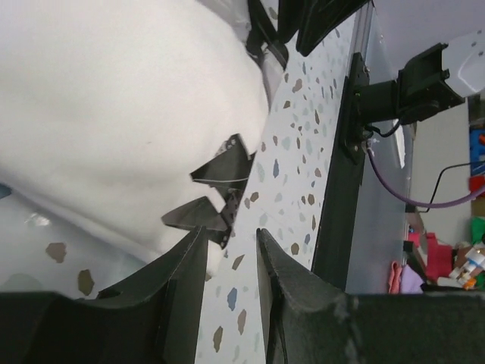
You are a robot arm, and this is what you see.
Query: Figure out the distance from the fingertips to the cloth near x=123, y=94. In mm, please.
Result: 87 millimeters
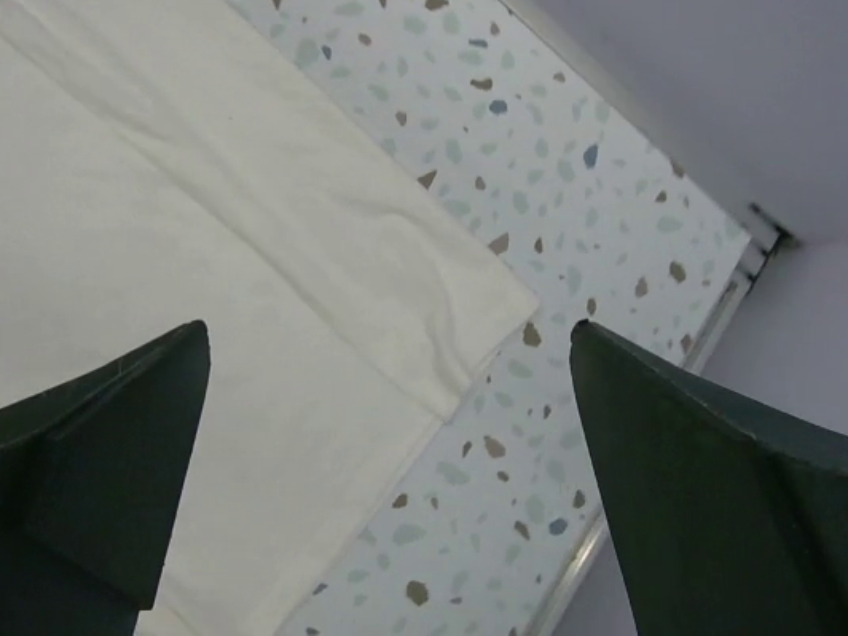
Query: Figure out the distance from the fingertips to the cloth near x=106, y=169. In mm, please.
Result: 334 millimeters
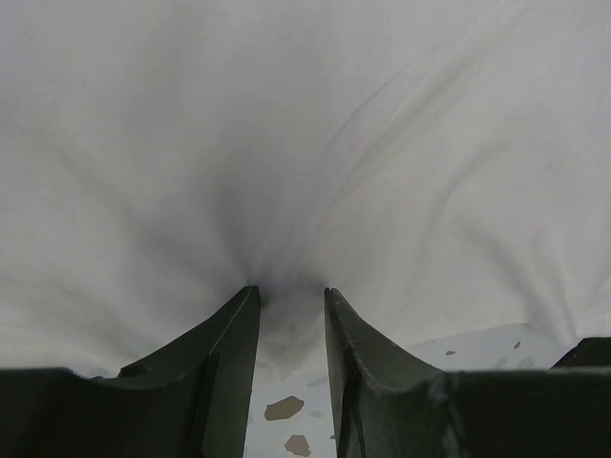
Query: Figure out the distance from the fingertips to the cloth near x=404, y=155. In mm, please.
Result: 68 millimeters
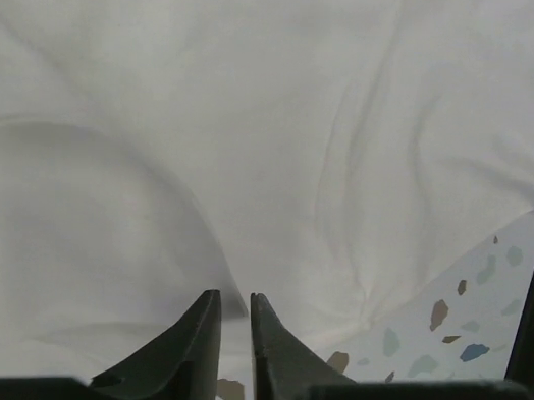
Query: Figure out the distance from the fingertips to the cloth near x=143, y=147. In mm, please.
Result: 91 millimeters
